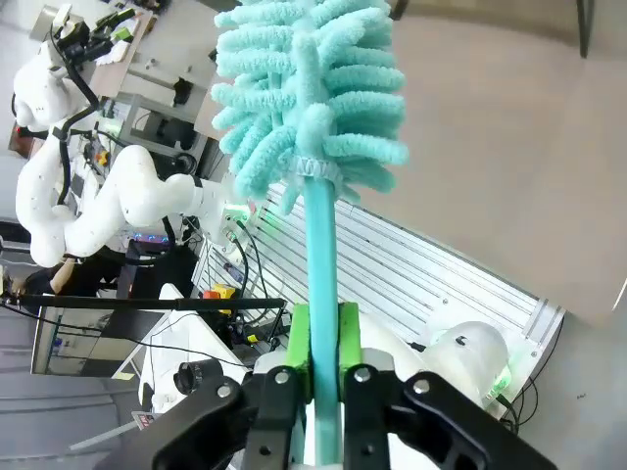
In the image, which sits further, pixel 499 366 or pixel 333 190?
pixel 499 366

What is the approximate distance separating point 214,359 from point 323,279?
0.932 metres

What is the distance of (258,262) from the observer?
0.960 m

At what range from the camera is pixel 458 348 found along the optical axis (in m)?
0.459

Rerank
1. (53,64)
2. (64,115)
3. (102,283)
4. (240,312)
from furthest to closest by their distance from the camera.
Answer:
(102,283)
(240,312)
(64,115)
(53,64)

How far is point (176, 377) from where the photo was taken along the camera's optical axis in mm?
1046

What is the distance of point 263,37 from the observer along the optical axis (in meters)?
0.106

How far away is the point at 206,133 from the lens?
103.1cm

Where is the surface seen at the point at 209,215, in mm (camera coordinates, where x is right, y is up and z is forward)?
(-304, 76, 1002)

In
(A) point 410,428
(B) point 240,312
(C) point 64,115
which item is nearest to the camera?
(A) point 410,428

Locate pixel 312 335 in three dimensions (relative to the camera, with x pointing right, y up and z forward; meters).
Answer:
(0.000, -0.032, 0.117)

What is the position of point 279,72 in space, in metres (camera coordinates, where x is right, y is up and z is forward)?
(-0.011, 0.055, 0.107)

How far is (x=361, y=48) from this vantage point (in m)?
0.106

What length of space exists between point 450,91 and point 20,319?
14.810 ft

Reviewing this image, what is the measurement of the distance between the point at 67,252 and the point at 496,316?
3.569 ft

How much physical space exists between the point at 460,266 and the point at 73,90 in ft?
3.150

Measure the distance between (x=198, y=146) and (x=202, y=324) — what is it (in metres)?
1.809

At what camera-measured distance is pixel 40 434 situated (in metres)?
2.250

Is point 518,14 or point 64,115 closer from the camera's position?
point 518,14

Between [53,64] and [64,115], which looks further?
[64,115]

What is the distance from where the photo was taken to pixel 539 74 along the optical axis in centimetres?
45.9

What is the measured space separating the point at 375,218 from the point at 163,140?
7.682 ft

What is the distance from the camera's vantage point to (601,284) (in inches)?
15.26
